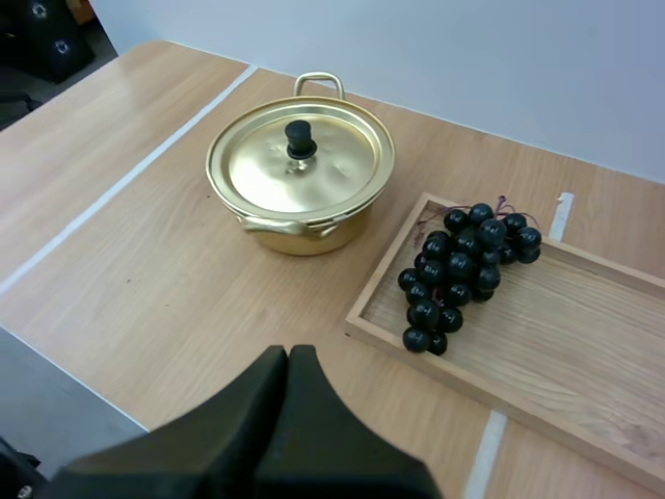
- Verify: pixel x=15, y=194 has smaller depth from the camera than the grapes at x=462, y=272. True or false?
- False.
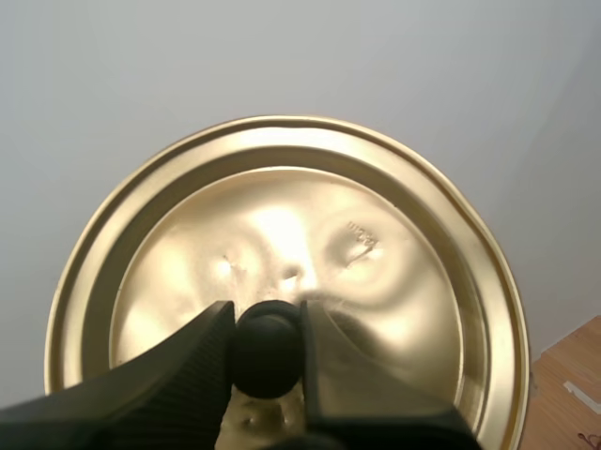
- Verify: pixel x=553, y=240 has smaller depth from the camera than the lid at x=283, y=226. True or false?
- False.
